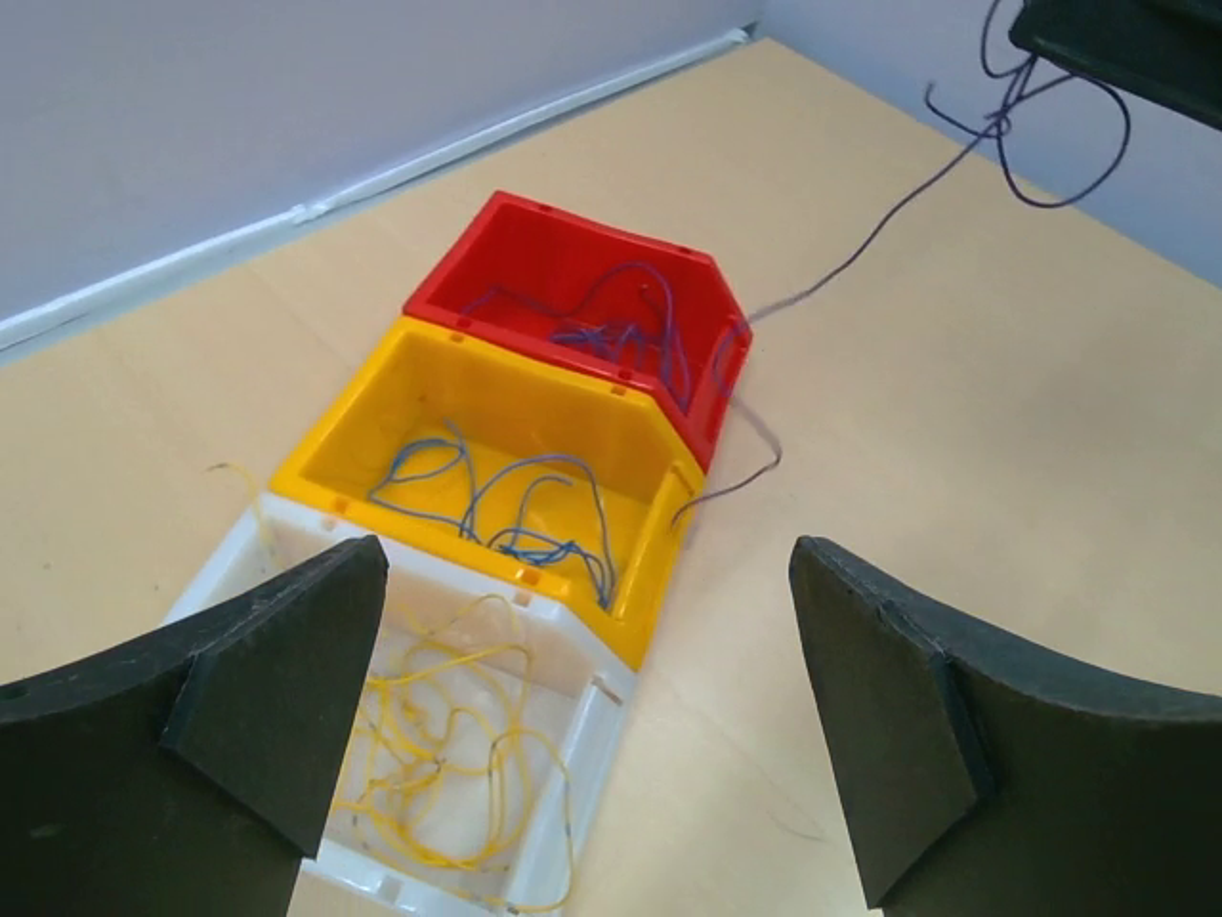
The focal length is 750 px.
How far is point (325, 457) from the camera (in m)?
0.345
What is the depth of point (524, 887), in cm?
27.8
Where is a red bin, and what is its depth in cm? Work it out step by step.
Position in the image: (573, 287)
Edges: (462, 235), (736, 379)
Apparent span = sqrt((736 - 462)^2 + (379 - 235)^2) = 310 px
Real span ≈ 18.2 cm
Distance from the camera = focal length * real span / apparent span = 750 * 18.2 / 310 = 44.0 cm
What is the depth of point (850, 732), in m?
0.115
